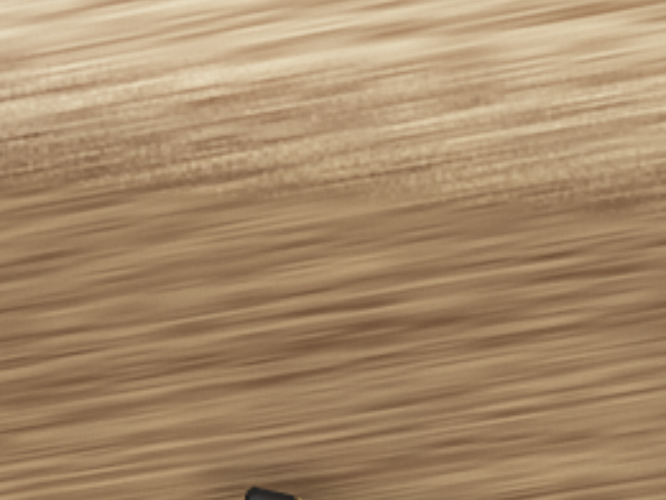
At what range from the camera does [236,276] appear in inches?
5.26

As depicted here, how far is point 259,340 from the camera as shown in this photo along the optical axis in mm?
135

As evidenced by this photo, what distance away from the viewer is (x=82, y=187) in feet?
0.430

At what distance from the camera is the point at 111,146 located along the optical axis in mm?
130

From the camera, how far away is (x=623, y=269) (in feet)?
0.440

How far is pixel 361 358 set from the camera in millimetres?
136
